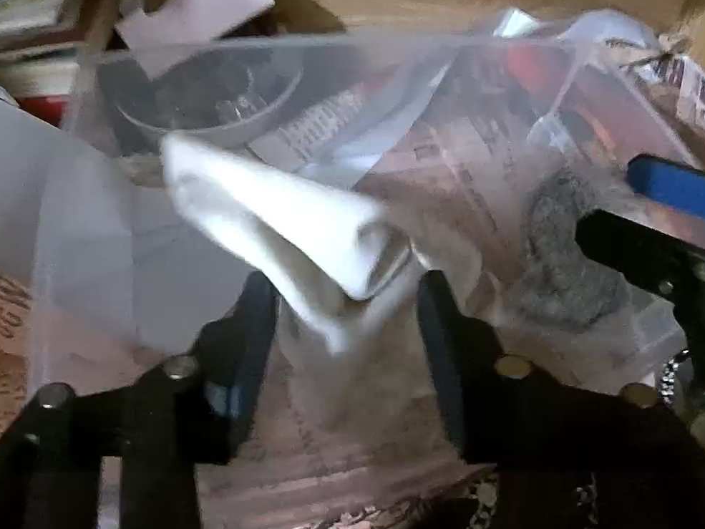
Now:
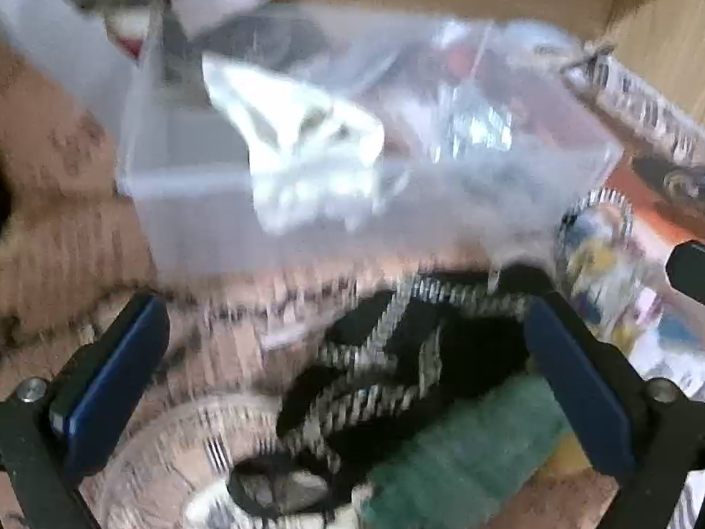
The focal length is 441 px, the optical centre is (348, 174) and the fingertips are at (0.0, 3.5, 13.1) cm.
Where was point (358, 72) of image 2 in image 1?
[400, 101]
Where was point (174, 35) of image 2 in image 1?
[127, 79]
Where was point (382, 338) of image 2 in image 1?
out of view
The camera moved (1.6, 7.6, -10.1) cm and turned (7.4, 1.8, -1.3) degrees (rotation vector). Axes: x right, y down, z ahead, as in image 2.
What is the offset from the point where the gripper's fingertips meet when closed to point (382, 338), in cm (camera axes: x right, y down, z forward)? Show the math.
Match in image 1: out of view, so can't triangulate
Depth ~ 17.9 cm
Right of the camera ~ 1.5 cm
Down from the camera ~ 7.0 cm
Offset = (right, down, depth) - fingertips = (1.5, 7.0, 17.9) - (0.0, 3.5, 13.1) = (1.5, 3.5, 4.8) cm
Between the fingers? no
